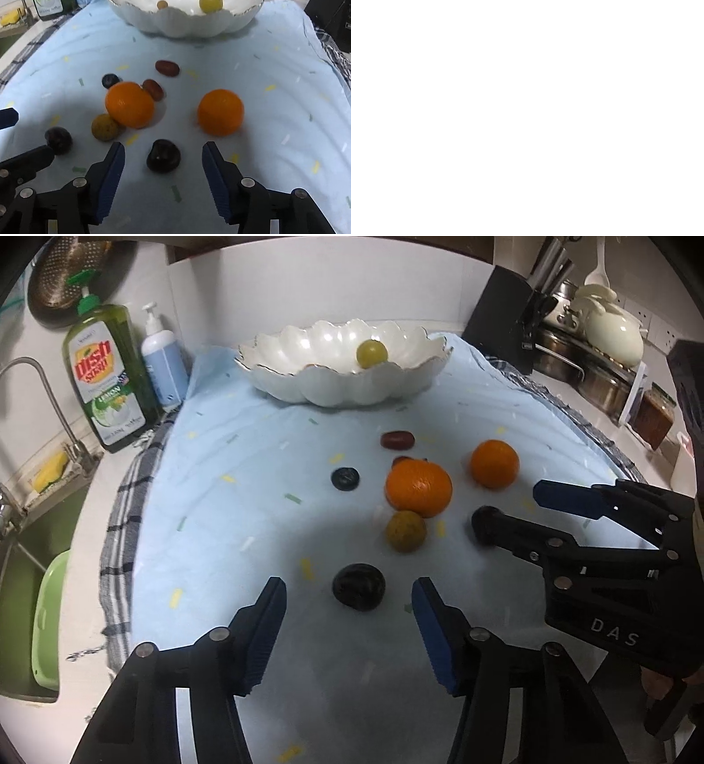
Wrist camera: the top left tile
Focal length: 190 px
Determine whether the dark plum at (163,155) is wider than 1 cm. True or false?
True
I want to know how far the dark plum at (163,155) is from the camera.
14.5 cm
